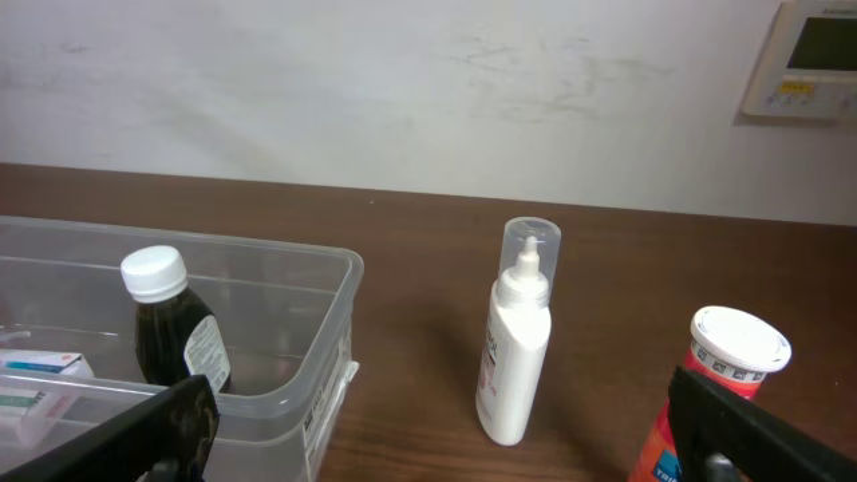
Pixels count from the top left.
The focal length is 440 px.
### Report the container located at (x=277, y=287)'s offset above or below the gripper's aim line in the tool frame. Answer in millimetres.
down by 85 mm

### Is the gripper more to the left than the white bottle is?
yes

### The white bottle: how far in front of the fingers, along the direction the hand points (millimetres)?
125 mm

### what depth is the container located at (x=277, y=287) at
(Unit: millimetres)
303 mm

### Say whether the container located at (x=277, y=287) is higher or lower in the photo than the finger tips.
higher

